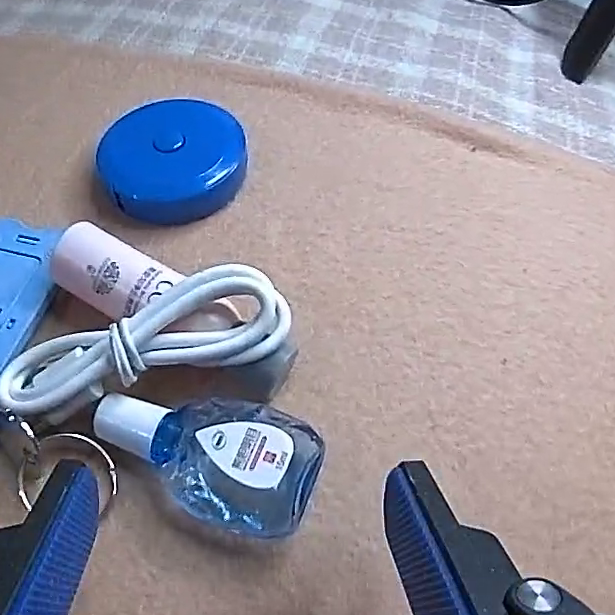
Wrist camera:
> If the round blue tape measure were shoved to the right across the picture, would it head toward the edge or the middle?
The middle.
> Suppose the left side of the image were blacked out. Would the round blue tape measure be hidden?
Yes.
